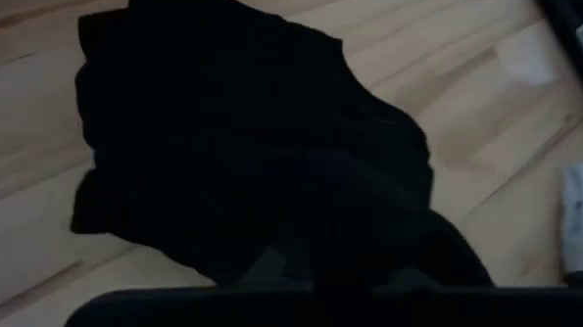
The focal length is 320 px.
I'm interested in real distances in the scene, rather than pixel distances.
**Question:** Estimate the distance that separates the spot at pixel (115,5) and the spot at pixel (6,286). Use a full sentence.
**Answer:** The actual distance between the spot at pixel (115,5) and the spot at pixel (6,286) is close to 21.6 cm.

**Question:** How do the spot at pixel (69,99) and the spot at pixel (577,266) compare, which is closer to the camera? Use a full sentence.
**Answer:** Measured from the camera, the closer of the spot at pixel (69,99) and the spot at pixel (577,266) is the spot at pixel (69,99).

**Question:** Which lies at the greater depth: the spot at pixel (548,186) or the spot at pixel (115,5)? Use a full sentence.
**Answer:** Out of the spot at pixel (548,186) and the spot at pixel (115,5), the one further from the camera is the spot at pixel (548,186).

